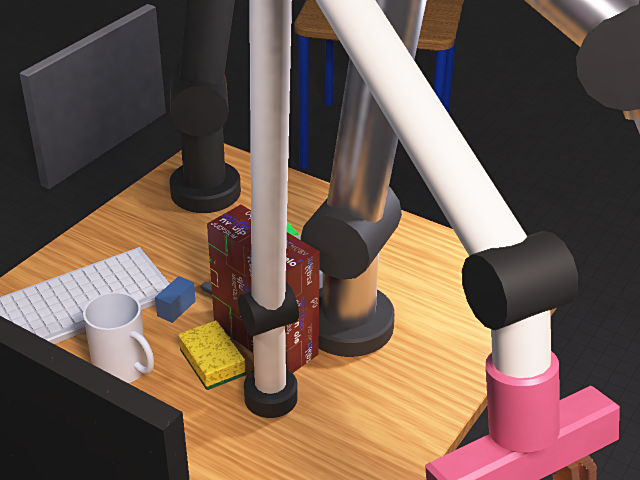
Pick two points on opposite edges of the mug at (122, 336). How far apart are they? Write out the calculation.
Real size ≈ 7.5 cm
Opposite edges: (89, 345), (143, 331)
Apparent size = sqrt((143 - 89)^2 + (345 - 331)^2) = 56 px
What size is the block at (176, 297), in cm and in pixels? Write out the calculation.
Real size ≈ 7.1 cm
Opposite edges: (157, 315), (193, 283)
Apparent size = sqrt((193 - 157)^2 + (315 - 283)^2) = 48 px
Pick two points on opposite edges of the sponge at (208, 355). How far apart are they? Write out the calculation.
Real size ≈ 6.6 cm
Opposite edges: (192, 367), (231, 341)
Apparent size = sqrt((231 - 192)^2 + (367 - 341)^2) = 47 px
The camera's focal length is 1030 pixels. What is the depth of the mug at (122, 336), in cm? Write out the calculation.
Distance from the camera = focal length * real size / apparent size = 1030 * 7.5 / 56 = 137.9 cm
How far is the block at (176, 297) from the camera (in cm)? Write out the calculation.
Distance from the camera = focal length * real size / apparent size = 1030 * 7.1 / 48 = 152.4 cm
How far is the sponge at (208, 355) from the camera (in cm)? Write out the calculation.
Distance from the camera = focal length * real size / apparent size = 1030 * 6.6 / 47 = 144.6 cm
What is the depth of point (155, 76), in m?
3.208
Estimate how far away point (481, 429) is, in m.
2.263
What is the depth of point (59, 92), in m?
2.870
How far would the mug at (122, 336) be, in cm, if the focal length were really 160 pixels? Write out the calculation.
Distance from the camera = focal length * real size / apparent size = 160 * 7.5 / 56 = 21.4 cm
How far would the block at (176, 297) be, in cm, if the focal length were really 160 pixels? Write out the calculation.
Distance from the camera = focal length * real size / apparent size = 160 * 7.1 / 48 = 23.7 cm
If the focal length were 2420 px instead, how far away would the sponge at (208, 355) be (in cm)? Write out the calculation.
Distance from the camera = focal length * real size / apparent size = 2420 * 6.6 / 47 = 339.8 cm
